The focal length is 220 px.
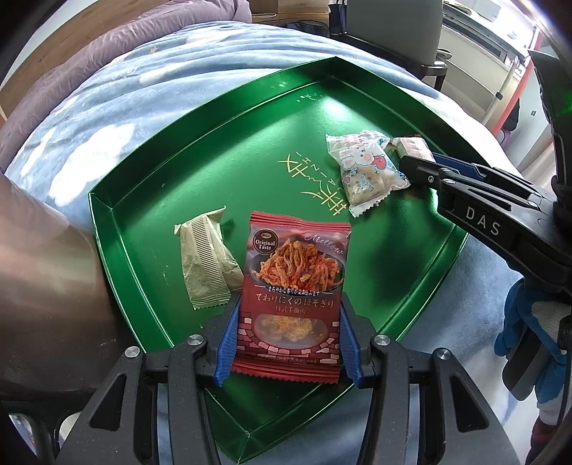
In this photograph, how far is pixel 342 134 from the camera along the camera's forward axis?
6.92 inches

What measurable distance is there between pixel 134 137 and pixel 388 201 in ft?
0.850

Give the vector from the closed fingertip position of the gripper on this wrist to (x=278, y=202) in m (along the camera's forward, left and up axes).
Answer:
(0.019, 0.006, 0.061)

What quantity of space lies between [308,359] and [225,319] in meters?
0.044

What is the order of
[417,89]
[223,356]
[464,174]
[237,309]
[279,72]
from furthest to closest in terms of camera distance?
1. [417,89]
2. [279,72]
3. [464,174]
4. [237,309]
5. [223,356]

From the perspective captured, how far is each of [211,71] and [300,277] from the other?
30.9cm

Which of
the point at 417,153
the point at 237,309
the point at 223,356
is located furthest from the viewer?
the point at 417,153

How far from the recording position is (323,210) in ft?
0.485

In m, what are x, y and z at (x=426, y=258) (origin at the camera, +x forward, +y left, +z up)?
(0.132, -0.097, -0.012)

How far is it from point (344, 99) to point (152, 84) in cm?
29.6

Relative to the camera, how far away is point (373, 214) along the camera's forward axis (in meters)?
0.146

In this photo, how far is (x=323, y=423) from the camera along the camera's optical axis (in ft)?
0.302

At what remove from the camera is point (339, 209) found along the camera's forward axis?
0.148m

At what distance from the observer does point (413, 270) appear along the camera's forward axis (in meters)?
0.130

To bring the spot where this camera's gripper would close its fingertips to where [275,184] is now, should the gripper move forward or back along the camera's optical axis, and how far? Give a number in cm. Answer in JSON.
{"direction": "forward", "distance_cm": 2.5}

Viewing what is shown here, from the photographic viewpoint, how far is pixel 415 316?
0.300ft

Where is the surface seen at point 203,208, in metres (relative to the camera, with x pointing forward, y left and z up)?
(0.150, 0.060, 0.024)

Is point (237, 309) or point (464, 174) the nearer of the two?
point (237, 309)

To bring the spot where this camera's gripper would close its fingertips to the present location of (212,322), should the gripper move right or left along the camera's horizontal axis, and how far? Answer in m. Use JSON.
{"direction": "left", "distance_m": 0.032}

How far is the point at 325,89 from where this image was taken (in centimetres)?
20.4

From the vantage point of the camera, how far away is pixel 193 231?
0.392ft

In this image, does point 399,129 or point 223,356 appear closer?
point 223,356

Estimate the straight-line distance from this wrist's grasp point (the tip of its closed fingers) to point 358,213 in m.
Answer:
0.072

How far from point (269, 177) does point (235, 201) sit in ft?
0.101

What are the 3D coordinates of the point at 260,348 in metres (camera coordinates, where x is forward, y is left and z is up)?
(0.097, 0.013, -0.052)

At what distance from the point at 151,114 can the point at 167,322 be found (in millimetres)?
230

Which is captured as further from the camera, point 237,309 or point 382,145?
point 382,145
